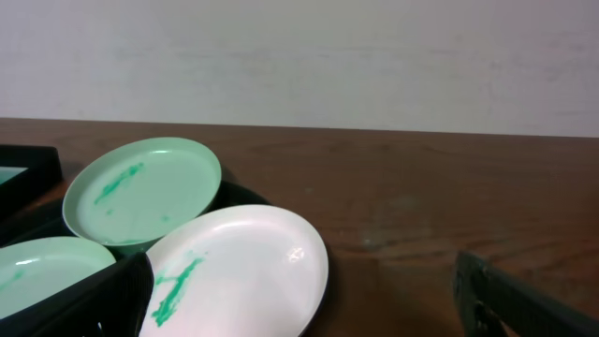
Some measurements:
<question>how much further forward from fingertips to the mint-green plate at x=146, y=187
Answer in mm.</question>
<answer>286</answer>
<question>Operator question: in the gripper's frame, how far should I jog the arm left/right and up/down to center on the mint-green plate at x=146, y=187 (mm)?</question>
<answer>204 left; 123 down</answer>
